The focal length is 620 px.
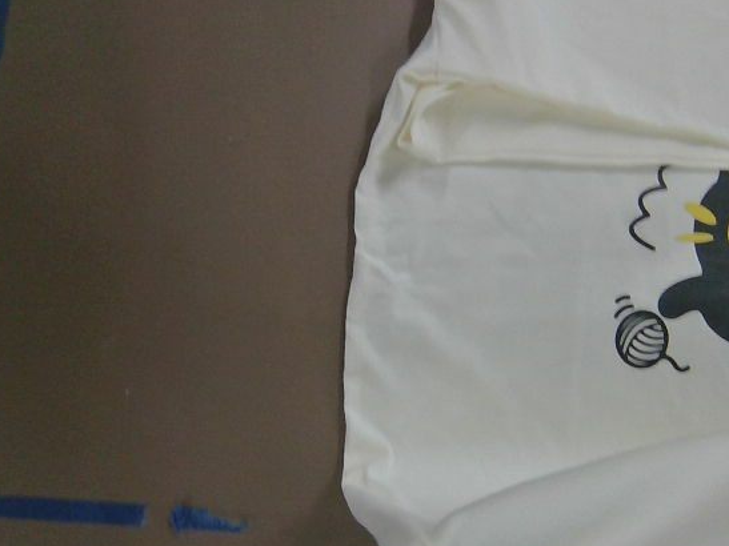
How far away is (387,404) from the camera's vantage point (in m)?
0.31

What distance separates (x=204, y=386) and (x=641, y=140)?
261mm

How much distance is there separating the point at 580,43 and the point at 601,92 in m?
0.03

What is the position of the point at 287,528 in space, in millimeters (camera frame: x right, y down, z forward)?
(-38, 125, 303)

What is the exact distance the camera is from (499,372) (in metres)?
0.32

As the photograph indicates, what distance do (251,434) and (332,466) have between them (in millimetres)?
43

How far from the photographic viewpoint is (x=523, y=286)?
320 mm

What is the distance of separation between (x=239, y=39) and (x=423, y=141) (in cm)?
10.3

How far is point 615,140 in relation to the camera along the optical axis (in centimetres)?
32.9

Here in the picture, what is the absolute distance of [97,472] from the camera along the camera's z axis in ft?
0.96

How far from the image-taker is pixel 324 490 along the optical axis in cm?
30.5

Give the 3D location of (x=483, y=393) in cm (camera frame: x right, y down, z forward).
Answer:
(6.1, 6.2, 31.6)

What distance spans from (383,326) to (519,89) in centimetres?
14.3

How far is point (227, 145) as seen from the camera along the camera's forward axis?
12.02 inches

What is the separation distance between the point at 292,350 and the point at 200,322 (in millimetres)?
46

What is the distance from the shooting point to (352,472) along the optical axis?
0.31 m

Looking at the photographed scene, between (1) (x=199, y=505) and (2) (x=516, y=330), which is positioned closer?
(1) (x=199, y=505)

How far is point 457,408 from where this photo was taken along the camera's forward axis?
315 mm

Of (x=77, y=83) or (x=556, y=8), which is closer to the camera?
(x=77, y=83)

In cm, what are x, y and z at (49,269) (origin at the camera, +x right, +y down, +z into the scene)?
(-14.6, -0.1, 29.4)
